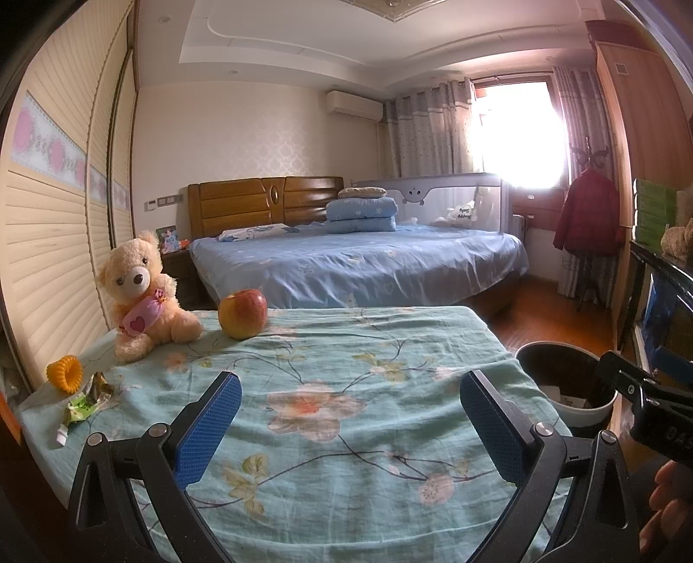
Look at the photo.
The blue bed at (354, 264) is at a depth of 75 centimeters.
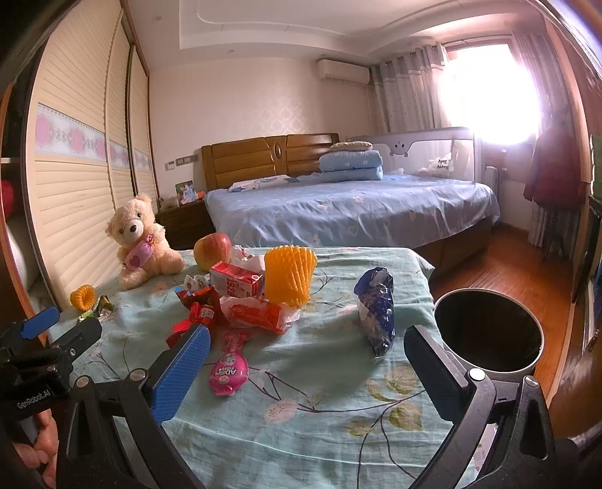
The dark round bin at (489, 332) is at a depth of 31 centimeters.
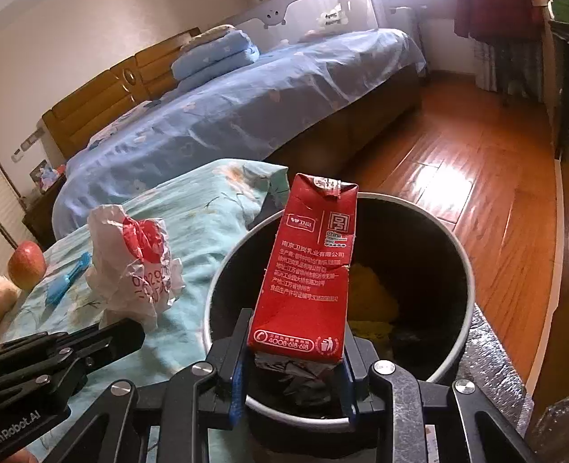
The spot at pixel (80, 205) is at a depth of 49 centimeters.
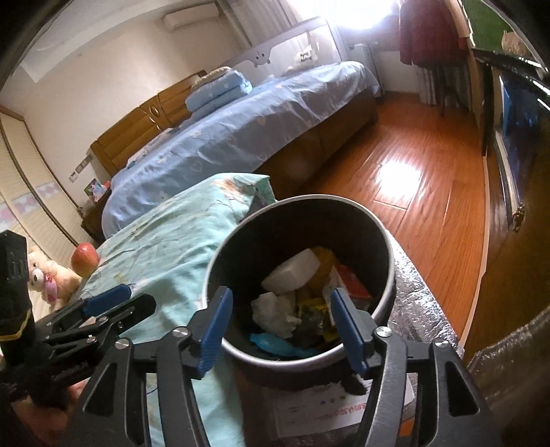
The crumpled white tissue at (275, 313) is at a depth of 25 centimeters.
